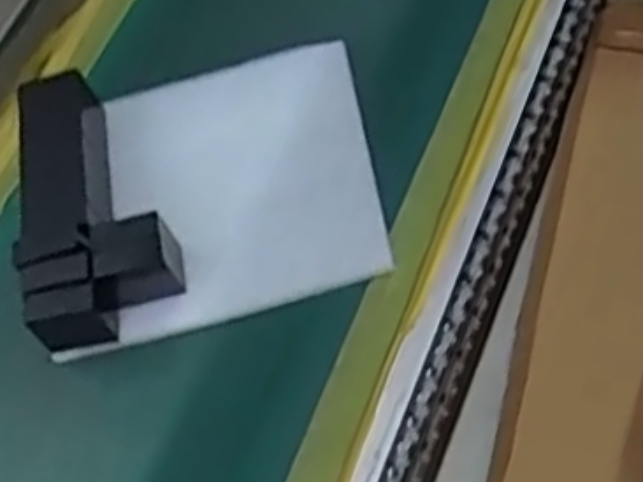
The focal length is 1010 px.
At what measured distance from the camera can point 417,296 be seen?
14.01 inches

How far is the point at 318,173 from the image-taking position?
37.4 centimetres

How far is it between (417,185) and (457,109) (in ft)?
0.12

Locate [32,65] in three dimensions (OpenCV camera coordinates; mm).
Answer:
(-120, -72, 438)

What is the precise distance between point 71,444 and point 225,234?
0.302ft

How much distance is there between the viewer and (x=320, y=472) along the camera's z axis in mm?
320

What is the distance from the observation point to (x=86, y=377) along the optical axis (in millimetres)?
365

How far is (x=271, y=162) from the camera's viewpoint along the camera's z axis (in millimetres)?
380

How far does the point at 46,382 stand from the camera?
368 millimetres

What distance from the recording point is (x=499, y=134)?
1.287ft

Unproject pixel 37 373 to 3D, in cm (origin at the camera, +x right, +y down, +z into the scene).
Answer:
(-10.2, 4.8, 37.0)

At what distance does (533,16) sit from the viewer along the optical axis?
408 mm

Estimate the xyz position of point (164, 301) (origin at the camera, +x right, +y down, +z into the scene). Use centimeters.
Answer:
(-5.6, 2.2, 36.8)

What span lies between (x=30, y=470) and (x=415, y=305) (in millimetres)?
145

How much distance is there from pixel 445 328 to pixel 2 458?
0.532ft

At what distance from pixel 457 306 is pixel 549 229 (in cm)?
12.6

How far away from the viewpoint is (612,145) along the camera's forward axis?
561 millimetres

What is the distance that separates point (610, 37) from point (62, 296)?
323mm
